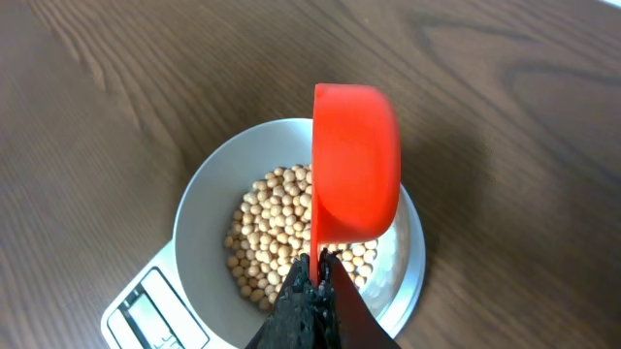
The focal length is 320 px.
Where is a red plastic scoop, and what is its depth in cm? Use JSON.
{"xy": [356, 151], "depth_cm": 9.5}
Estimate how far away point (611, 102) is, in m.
0.233
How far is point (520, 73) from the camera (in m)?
0.254
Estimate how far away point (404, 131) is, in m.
0.253
